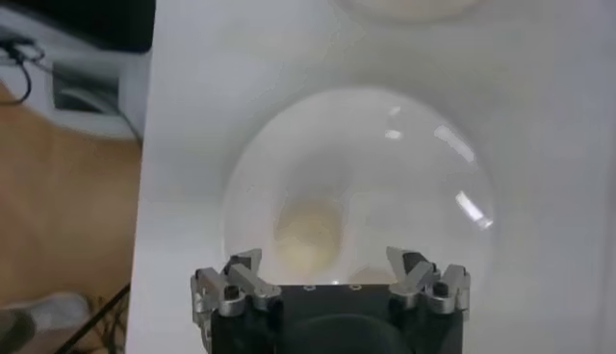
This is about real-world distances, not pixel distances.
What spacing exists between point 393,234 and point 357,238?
44 millimetres

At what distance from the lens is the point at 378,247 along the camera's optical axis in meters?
0.385

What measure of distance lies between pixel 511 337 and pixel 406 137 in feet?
0.974

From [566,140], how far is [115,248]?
46.97 inches

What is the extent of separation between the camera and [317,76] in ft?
1.238

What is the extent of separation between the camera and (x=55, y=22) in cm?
66.8

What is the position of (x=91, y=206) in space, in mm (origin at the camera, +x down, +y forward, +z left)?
(76, 1031, 717)

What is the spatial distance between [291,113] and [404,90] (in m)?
0.144

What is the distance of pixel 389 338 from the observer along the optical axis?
0.129m

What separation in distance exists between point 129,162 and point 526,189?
3.554 feet

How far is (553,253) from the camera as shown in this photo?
41.0cm

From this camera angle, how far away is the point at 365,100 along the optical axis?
37.1 centimetres

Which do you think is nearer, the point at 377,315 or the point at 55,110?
the point at 377,315

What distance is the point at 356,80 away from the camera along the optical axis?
1.254ft

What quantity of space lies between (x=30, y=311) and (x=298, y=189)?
1.085 m

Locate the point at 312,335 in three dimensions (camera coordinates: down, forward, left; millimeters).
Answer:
(63, 131, -1)

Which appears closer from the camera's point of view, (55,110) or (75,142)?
(55,110)

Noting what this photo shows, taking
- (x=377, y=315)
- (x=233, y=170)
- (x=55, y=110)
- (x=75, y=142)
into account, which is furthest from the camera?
(x=75, y=142)

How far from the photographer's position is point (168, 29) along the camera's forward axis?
1.191ft

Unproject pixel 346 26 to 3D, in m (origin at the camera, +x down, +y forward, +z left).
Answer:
(-0.189, 0.380, -0.043)

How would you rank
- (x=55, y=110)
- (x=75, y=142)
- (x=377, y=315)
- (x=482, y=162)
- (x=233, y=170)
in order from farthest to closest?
1. (x=75, y=142)
2. (x=55, y=110)
3. (x=482, y=162)
4. (x=233, y=170)
5. (x=377, y=315)

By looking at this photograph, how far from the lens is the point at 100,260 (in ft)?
3.388
